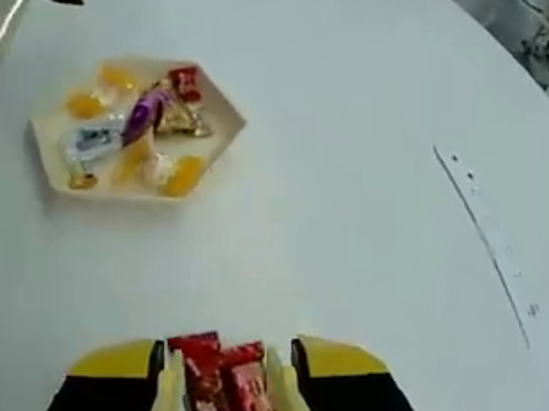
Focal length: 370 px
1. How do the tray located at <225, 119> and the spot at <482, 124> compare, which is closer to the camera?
tray located at <225, 119>
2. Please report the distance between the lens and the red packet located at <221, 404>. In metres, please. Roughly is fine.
0.23
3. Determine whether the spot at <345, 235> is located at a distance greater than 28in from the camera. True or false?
false
